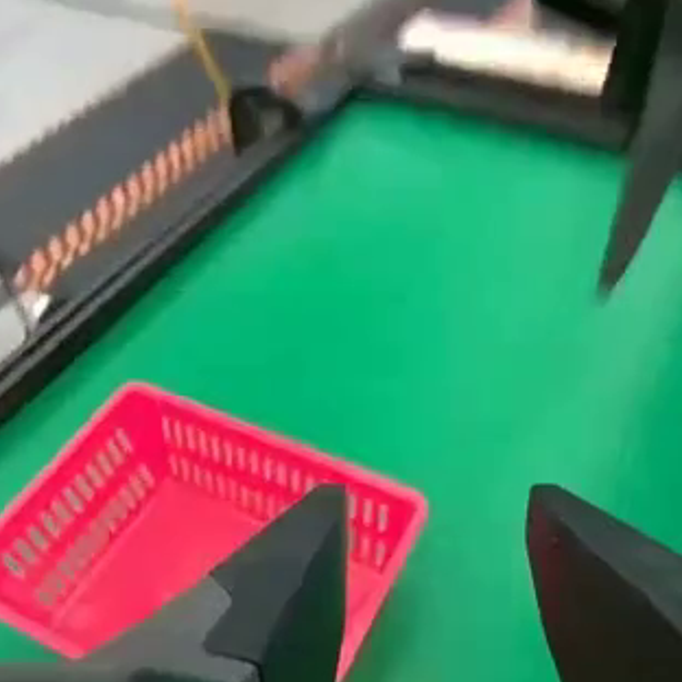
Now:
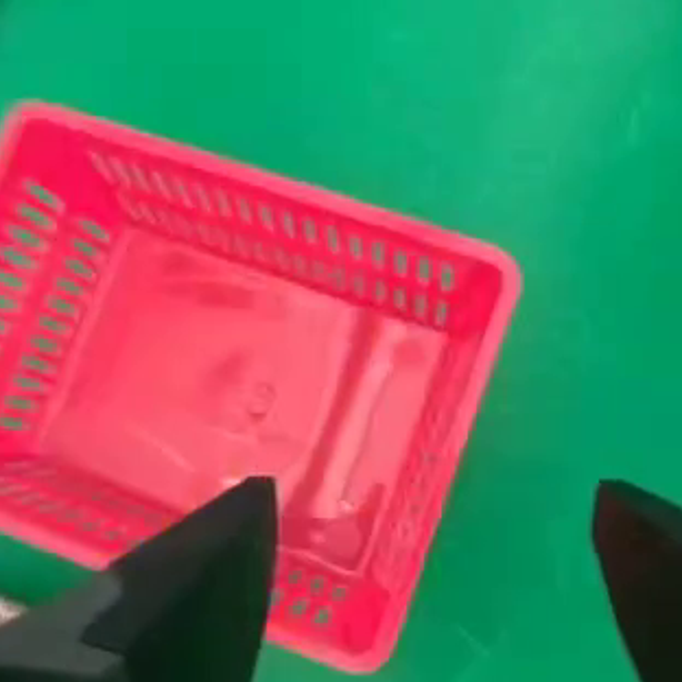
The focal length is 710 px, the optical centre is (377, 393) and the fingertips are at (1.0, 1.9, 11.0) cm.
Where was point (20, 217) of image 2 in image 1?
[106, 448]
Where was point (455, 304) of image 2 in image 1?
[388, 543]
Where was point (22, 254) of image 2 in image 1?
[98, 473]
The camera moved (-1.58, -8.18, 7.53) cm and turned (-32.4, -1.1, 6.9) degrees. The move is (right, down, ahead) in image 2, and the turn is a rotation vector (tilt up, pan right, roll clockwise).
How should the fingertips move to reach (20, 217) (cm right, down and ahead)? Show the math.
Same point in image 1: (106, 448)
Lens distortion: small
Without the rotation = (106, 448) rotated by (32.4, 1.1, -6.9) degrees = (75, 56)
Disparity in y = 56 - 217 = -161 px
Pixels from centre = 56 - 393 = -337 px
Depth = (focal length · move down - pixels from centre · move ahead) / disparity = (710 · (-8.18) - (-337) · 7.53) / (-161) = (-5807.8 - (-2537.61)) / (-161) = -3270.19 / (-161) = 20.3 cm
Right of the camera = (x - centre x) · depth / focal length = (20 - 377) · 20.3 / 710 = -10.2 cm
Down from the camera = (y - centre y) · depth / focal length = (217 - 393) · 20.3 / 710 = -5.0 cm
From the fingertips = (right, down, depth) - fingertips = (-10.2, -5.0, 20.3) - (1.0, 1.9, 11.0) = (-11.2, -6.9, 9.3) cm
Between the fingers? no
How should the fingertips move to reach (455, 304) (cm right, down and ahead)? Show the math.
Same point in image 1: (388, 543)
Lens distortion: small
Without the rotation = (388, 543) rotated by (32.4, 1.1, -6.9) degrees = (396, 125)
Disparity in y = 125 - 304 = -179 px
Pixels from centre = 125 - 393 = -268 px
Depth = (focal length · move down - pixels from centre · move ahead) / disparity = (710 · (-8.18) - (-268) · 7.53) / (-179) = (-5807.8 - (-2018.04)) / (-179) = -3789.76 / (-179) = 21.2 cm
Right of the camera = (x - centre x) · depth / focal length = (455 - 377) · 21.2 / 710 = 2.3 cm
Down from the camera = (y - centre y) · depth / focal length = (304 - 393) · 21.2 / 710 = -2.7 cm
From the fingertips = (right, down, depth) - fingertips = (2.3, -2.7, 21.2) - (1.0, 1.9, 11.0) = (1.3, -4.6, 10.2) cm
Between the fingers? no
